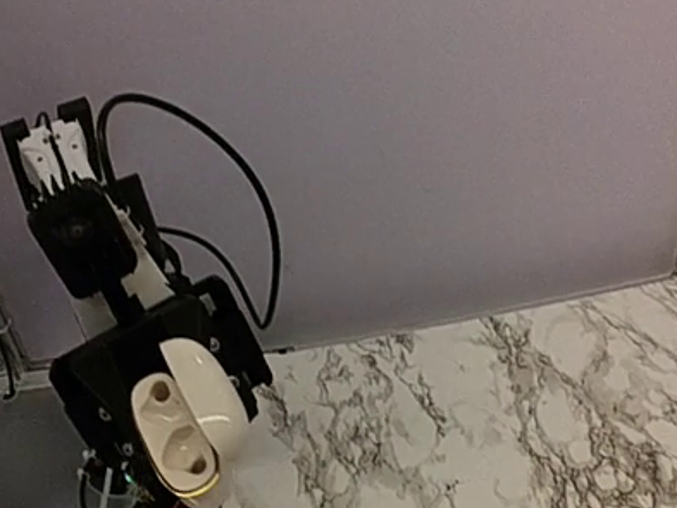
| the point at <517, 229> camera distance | 78 centimetres. |
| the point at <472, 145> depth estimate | 71 centimetres. |
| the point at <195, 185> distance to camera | 68 centimetres. |
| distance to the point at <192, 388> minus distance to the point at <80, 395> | -7 centimetres. |
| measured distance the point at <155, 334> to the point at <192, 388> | 8 centimetres. |
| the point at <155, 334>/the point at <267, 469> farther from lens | The point at <267, 469>. |
